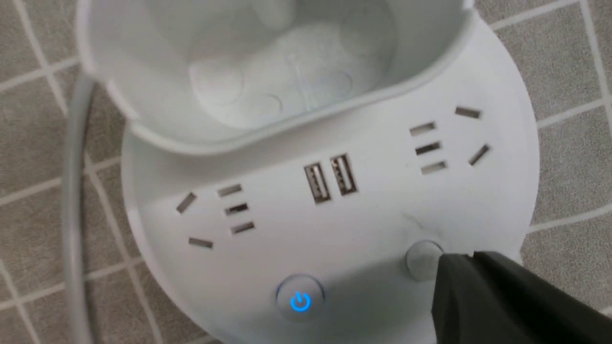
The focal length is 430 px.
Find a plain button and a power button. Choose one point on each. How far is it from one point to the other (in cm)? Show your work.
Plain button: at (424, 260), depth ~ 14.1 cm
Power button: at (300, 298), depth ~ 14.3 cm
Offset in the image plane ~ 4.3 cm
Depth offset = 14.3 - 14.1 = 0.2 cm
Total distance = sqrt(offset in the image plane**2 + depth offset**2) = sqrt(4.3**2 + 0.2**2) = 4.3 cm
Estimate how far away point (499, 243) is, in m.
0.143
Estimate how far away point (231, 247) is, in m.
0.141
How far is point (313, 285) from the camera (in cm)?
14.2
